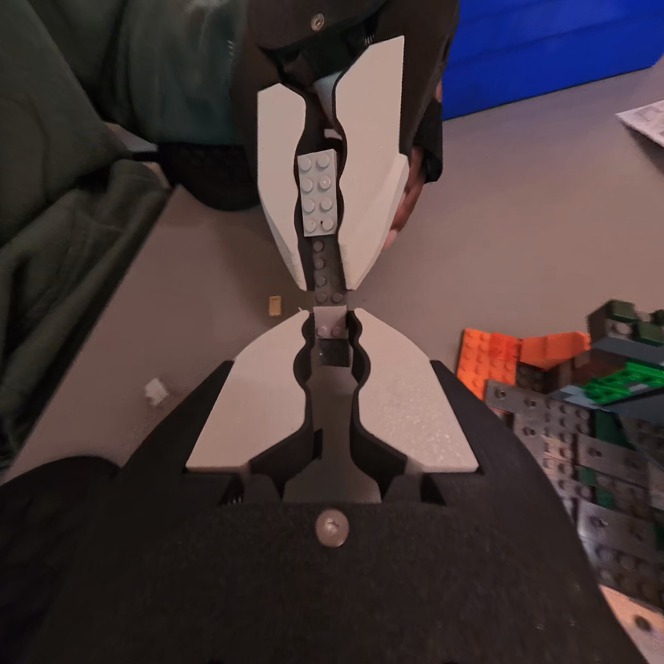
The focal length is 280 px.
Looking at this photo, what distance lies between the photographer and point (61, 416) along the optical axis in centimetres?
18.0

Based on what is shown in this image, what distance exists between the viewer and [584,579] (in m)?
0.047

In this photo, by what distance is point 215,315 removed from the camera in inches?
8.14

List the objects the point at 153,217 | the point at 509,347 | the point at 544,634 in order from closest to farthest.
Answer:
the point at 544,634 < the point at 509,347 < the point at 153,217

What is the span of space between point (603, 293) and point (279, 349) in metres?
0.229

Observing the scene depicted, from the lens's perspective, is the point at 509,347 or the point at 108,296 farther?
the point at 108,296

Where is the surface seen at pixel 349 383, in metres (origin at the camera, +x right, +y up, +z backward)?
(0.011, -0.033, -0.178)

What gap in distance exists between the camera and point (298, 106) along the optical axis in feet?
0.395

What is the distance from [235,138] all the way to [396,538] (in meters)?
0.323

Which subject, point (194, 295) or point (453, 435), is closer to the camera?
point (453, 435)

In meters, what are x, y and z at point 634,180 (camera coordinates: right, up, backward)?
(0.256, 0.129, -0.236)

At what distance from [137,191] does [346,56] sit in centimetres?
23.0

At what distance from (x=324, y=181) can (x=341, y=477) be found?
149 millimetres

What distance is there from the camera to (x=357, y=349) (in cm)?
10.1

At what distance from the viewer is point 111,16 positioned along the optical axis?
229 millimetres

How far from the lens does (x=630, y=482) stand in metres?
0.141

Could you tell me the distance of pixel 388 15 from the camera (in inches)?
4.05
